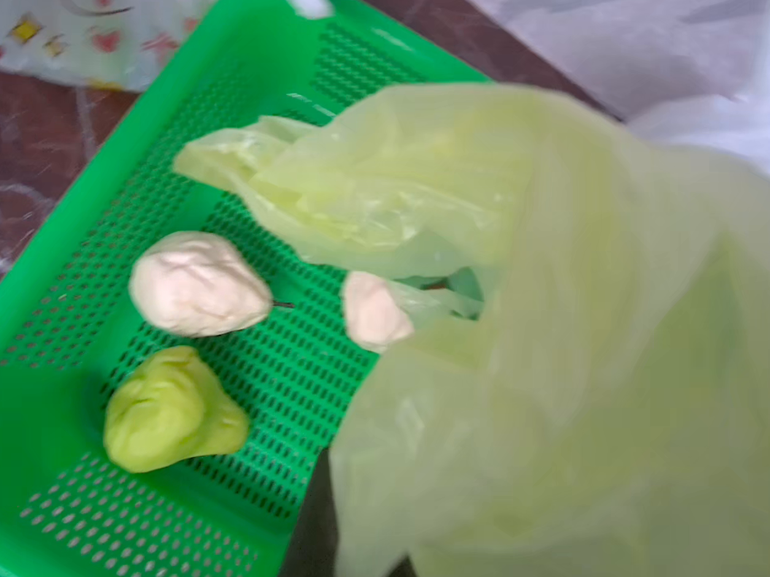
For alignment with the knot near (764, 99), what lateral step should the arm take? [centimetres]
Right by 24.2 cm.

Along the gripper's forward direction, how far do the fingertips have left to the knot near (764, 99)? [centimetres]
18.4 cm.

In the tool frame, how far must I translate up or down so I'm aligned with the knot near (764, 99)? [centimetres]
Up by 4.4 cm.

